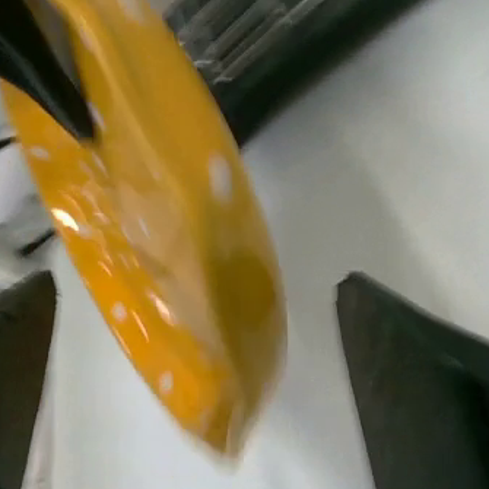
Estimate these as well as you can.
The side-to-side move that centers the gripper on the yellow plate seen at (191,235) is 1 mm to the left.
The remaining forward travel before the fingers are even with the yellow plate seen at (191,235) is 9 mm.
